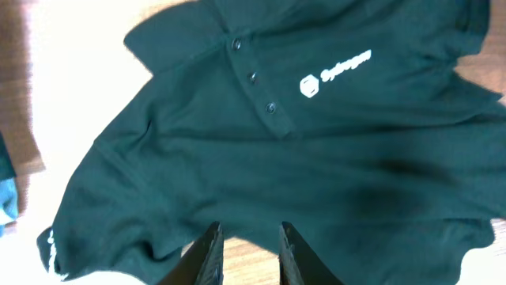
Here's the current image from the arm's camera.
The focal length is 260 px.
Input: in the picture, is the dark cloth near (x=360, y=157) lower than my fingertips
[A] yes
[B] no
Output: [B] no
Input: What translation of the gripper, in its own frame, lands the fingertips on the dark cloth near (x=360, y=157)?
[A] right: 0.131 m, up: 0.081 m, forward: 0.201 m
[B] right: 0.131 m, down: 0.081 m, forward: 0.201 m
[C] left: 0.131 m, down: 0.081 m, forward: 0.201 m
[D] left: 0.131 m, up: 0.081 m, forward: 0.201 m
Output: [B] right: 0.131 m, down: 0.081 m, forward: 0.201 m
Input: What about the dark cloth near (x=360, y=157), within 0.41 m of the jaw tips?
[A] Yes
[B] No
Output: [A] Yes
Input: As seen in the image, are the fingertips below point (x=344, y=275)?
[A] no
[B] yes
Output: [A] no
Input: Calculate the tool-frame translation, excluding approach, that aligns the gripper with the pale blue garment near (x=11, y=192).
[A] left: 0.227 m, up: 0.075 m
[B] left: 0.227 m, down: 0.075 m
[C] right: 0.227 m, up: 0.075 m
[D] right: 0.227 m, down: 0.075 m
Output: [B] left: 0.227 m, down: 0.075 m
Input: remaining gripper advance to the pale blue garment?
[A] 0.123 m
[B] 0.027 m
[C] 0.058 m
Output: [A] 0.123 m
